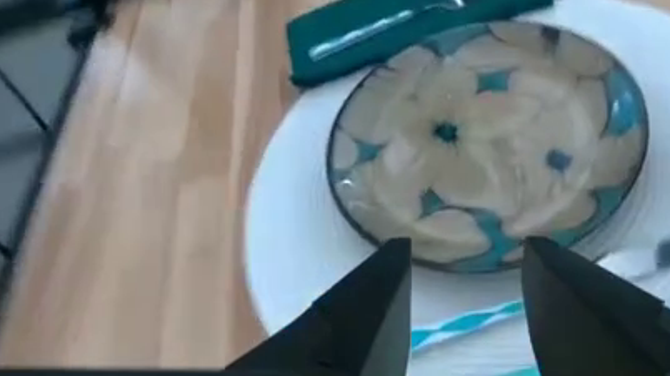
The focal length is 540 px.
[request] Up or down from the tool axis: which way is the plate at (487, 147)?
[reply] Move the gripper down.
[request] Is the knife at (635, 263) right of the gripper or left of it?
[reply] Right!
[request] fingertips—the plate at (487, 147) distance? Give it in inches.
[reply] It measures 10.6 inches.
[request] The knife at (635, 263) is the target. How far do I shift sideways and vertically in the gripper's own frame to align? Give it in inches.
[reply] It's 4.5 inches right and 4.0 inches down.
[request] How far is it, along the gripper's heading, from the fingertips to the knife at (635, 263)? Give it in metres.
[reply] 0.170 metres or so.
